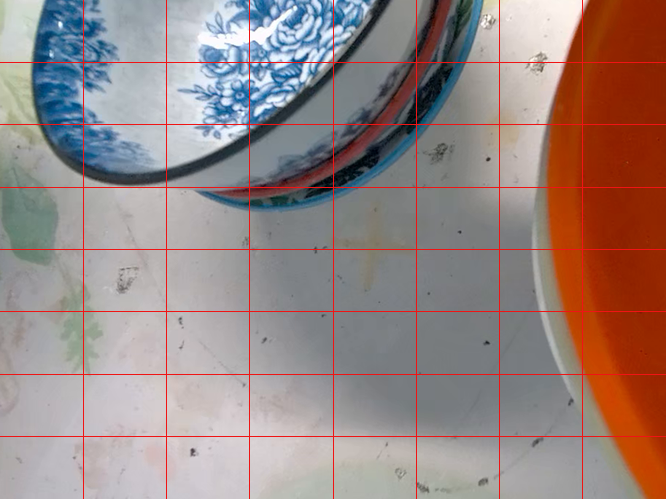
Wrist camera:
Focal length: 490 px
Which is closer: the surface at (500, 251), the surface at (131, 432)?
the surface at (500, 251)

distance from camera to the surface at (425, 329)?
7.0 inches

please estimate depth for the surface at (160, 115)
6.2 inches

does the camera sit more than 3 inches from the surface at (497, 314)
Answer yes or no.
yes

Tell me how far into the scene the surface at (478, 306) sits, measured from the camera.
6.7 inches

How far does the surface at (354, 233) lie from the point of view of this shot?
7.5 inches

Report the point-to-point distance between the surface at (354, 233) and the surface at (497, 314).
2.4 inches

